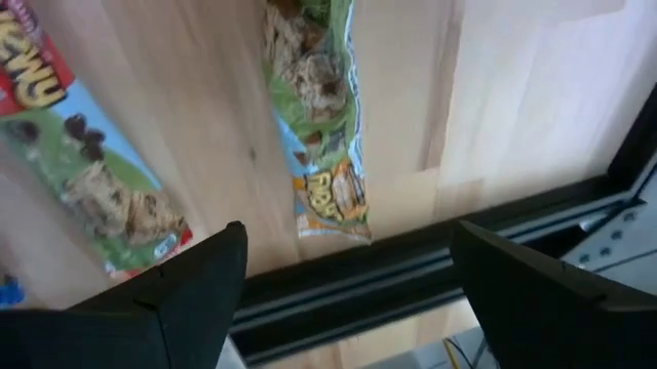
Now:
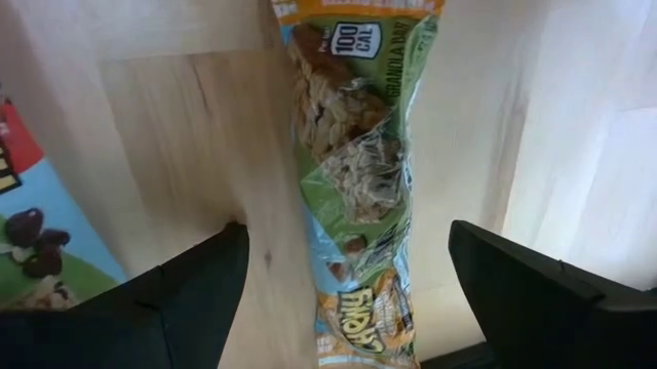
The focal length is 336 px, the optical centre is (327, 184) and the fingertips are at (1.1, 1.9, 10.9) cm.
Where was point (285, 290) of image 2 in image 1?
[269, 180]
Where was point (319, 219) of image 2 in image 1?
[284, 119]
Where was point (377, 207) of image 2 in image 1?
[328, 109]
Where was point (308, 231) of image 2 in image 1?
[277, 129]
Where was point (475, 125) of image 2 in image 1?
[416, 41]
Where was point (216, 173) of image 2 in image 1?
[201, 81]
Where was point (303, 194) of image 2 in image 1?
[271, 100]
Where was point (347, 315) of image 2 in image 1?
[313, 193]
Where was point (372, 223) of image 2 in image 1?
[325, 122]
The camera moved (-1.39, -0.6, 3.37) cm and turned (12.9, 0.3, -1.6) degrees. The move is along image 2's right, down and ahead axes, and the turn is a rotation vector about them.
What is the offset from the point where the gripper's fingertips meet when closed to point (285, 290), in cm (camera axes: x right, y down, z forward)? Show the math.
In image 1: (269, 180)
Lens distortion: small
Corrected for the turn = (269, 180) rotated by (-12.9, -0.3, 1.6) degrees = (265, 255)
Parallax in y = 255 - 290 = -35 px
Pixels from centre = 255 - 184 = 71 px
Depth = (focal length * move down - pixels from centre * move ahead) / parallax = (336 * (-0.6) - 71 * 3.37) / (-35) = (-201.6 - 239.27) / (-35) = -440.87 / (-35) = 12.6 cm
Right of the camera = (x - centre x) * depth / focal length = (285 - 327) * 12.6 / 336 = -1.6 cm
Down from the camera = (y - centre y) * depth / focal length = (290 - 184) * 12.6 / 336 = 4.0 cm
Offset = (right, down, depth) - fingertips = (-1.6, 4.0, 12.6) - (1.1, 1.9, 10.9) = (-2.7, 2.1, 1.7) cm
Is that point where the fingertips would close? no
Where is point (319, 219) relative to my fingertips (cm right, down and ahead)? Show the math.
In image 1: (284, 119)
Lens distortion: small
Corrected for the turn = (284, 119) rotated by (-12.9, -0.3, 1.6) degrees = (284, 194)
Parallax in x = 284 - 319 = -35 px
Pixels from centre = 284 - 327 = -43 px
Depth = (focal length * move right - pixels from centre * move ahead) / parallax = (336 * (-1.39) - (-43) * 3.37) / (-35) = (-467.04 - (-144.91)) / (-35) = -322.13 / (-35) = 9.2 cm
Right of the camera = (x - centre x) * depth / focal length = (319 - 327) * 9.2 / 336 = -0.2 cm
Down from the camera = (y - centre y) * depth / focal length = (219 - 184) * 9.2 / 336 = 1.0 cm
Offset = (right, down, depth) - fingertips = (-0.2, 1.0, 9.2) - (1.1, 1.9, 10.9) = (-1.3, -0.9, -1.7) cm
Is that point where the fingertips would close? maybe
